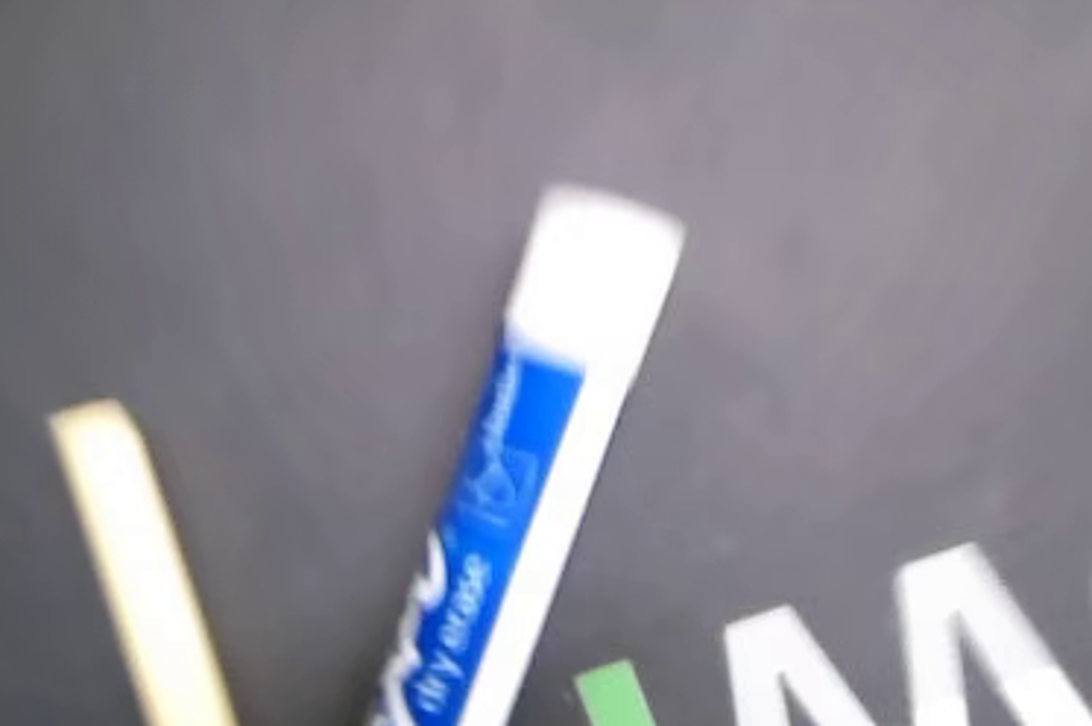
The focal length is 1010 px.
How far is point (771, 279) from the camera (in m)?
0.13
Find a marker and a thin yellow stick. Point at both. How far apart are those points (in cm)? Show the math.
Marker: pixel (598, 256), depth ≈ 11.9 cm
Thin yellow stick: pixel (130, 534), depth ≈ 14.1 cm
Offset across the image ≈ 7.1 cm
Depth offset = 14.1 − 11.9 = 2.2 cm
Straight-line distance = √(offset across the image² + depth offset²) = √(7.1² + 2.2²) = 7.4 cm
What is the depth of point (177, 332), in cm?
14.4
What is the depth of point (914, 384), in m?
0.13
